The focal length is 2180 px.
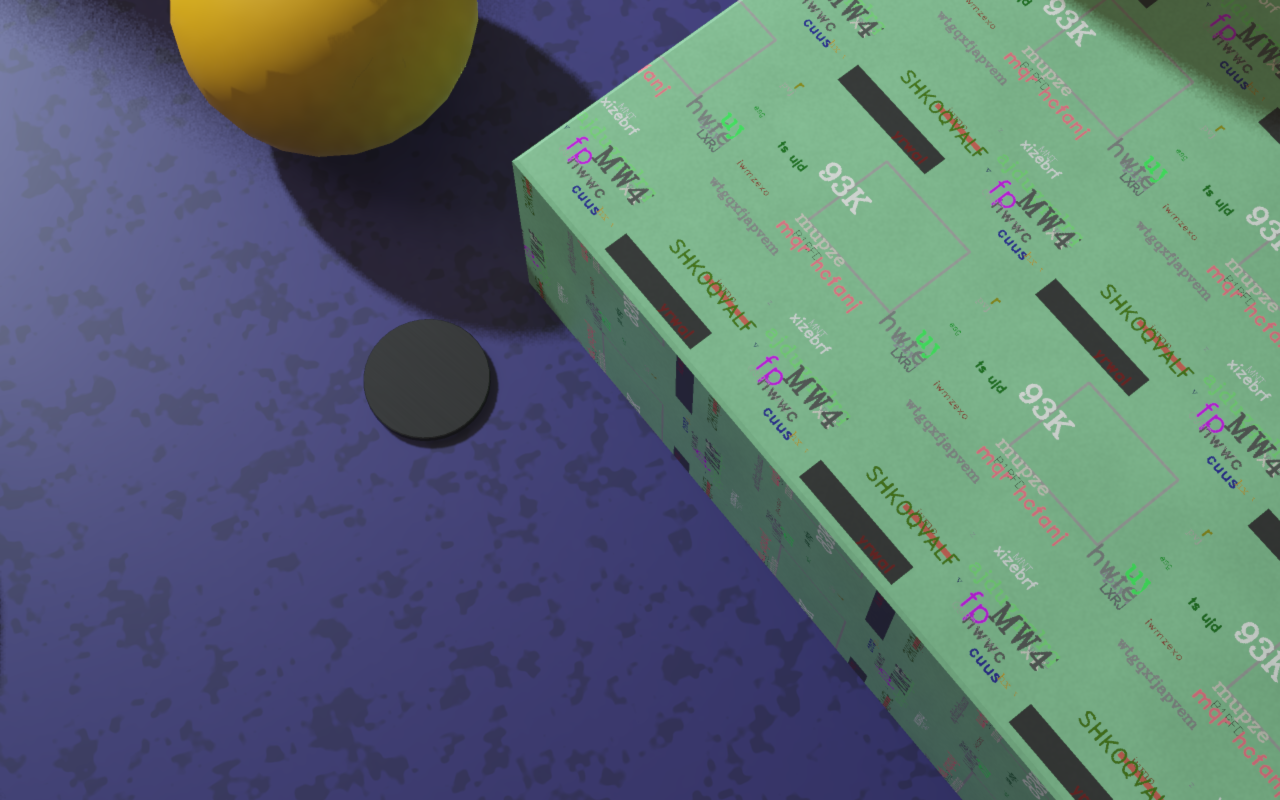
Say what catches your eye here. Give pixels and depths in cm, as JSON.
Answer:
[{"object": "coin", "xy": [427, 380], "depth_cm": 43.1}]

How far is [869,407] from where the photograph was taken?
0.369 meters

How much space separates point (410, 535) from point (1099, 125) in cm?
15.1

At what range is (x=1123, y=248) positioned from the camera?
37.9 cm

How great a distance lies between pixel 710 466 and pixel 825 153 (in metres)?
0.063

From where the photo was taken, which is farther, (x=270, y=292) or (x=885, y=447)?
(x=270, y=292)

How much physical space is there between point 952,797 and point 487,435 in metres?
0.113

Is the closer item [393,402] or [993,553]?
[993,553]

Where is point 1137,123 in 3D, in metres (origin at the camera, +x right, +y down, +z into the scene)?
(0.088, -0.049, 0.387)

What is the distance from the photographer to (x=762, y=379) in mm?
371

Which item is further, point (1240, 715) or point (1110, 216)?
point (1110, 216)

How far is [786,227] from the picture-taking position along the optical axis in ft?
1.248

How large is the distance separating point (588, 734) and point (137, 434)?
107 mm

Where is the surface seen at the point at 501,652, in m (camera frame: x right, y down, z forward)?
(-0.026, 0.048, 0.415)

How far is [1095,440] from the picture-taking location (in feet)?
1.204

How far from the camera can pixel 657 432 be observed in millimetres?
426

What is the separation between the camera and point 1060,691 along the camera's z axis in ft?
1.158

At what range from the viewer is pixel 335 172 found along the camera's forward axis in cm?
44.8
